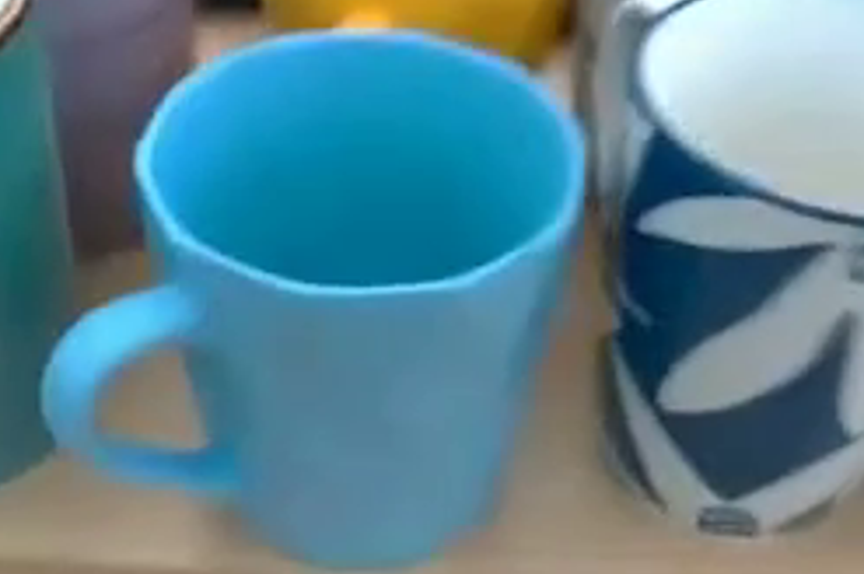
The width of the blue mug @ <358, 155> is 8.6 centimeters.
